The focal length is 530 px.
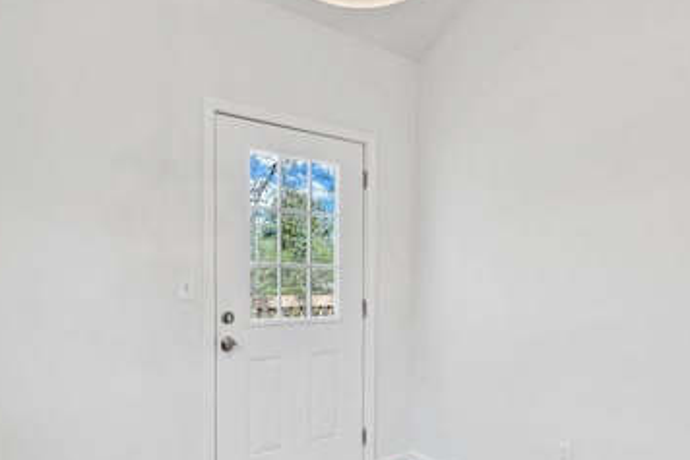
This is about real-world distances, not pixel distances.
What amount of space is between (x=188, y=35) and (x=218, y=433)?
200 centimetres

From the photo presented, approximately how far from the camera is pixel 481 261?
3.05 metres

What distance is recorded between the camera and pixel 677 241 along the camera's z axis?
2.14 meters

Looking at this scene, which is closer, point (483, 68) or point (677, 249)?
point (677, 249)

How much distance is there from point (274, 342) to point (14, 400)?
1199 mm

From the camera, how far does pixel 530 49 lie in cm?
289

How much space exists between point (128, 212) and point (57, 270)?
1.30ft

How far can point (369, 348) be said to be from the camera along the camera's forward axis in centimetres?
329

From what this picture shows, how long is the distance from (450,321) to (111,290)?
1.89 metres

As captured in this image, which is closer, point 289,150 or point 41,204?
point 41,204

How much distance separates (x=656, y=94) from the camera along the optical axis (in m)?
2.29

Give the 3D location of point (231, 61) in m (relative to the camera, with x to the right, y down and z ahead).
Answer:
(-0.57, -0.85, 2.94)

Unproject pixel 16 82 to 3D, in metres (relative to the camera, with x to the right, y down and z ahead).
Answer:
(-1.33, -0.58, 2.39)

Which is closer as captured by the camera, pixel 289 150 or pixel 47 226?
pixel 47 226

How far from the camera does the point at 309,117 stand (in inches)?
124

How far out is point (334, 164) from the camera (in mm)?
3239

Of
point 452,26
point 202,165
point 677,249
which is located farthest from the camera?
point 452,26

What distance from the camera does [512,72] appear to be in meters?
2.98

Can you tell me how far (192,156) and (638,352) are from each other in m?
2.31

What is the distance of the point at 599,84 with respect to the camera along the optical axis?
252 centimetres

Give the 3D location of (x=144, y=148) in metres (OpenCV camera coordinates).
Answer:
(-0.93, -0.36, 2.65)

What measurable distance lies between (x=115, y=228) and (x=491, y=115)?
207 cm

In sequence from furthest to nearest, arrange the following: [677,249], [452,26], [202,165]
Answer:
1. [452,26]
2. [202,165]
3. [677,249]
